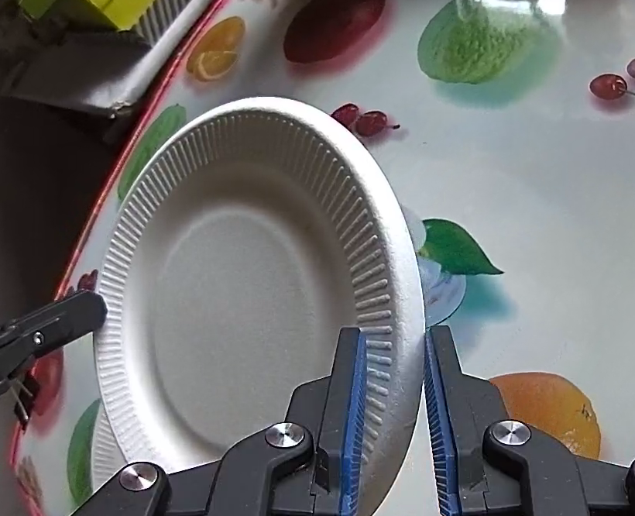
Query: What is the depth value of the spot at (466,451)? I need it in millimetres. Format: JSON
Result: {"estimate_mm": 76}
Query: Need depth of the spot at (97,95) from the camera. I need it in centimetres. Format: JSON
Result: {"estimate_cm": 50.7}
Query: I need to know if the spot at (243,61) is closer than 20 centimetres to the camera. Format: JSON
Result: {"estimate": false}
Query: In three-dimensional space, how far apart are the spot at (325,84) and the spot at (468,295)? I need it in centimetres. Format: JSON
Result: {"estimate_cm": 17.0}
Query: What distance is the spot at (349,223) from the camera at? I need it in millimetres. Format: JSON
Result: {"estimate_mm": 144}
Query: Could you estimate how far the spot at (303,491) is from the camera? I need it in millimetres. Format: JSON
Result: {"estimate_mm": 75}
